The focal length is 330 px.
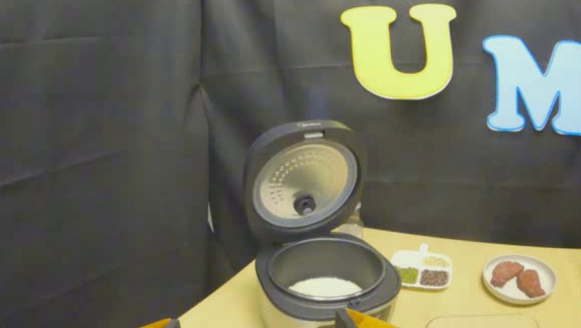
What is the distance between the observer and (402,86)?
92.5 centimetres

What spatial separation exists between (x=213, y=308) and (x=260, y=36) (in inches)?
38.04

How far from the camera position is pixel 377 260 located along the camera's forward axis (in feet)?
1.904

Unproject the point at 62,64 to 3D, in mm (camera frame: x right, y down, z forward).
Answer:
(-639, -328, 706)

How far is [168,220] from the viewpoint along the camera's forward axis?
3.435 ft

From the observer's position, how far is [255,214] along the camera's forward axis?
0.605 meters

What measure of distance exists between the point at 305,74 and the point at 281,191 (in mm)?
576

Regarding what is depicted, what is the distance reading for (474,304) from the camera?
59.9 cm

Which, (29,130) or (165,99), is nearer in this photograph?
(29,130)

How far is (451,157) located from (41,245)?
4.126ft

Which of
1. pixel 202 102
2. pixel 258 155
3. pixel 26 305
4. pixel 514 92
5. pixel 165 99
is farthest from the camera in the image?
pixel 202 102

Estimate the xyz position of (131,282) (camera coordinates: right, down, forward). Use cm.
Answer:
(-52.5, 45.8, 92.1)

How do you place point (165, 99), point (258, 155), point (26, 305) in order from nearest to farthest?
1. point (258, 155)
2. point (26, 305)
3. point (165, 99)

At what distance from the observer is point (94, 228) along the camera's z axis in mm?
826

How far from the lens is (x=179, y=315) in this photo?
1075 millimetres

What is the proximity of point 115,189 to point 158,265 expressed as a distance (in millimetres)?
348

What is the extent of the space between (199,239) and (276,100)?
25.55 inches

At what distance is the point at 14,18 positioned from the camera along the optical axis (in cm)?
55.1

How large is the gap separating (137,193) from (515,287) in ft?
3.771

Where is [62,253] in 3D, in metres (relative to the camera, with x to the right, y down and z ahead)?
(-0.658, 0.300, 0.733)

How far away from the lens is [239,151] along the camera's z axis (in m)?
1.181

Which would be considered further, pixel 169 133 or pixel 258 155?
pixel 169 133

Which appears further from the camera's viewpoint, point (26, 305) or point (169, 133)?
point (169, 133)
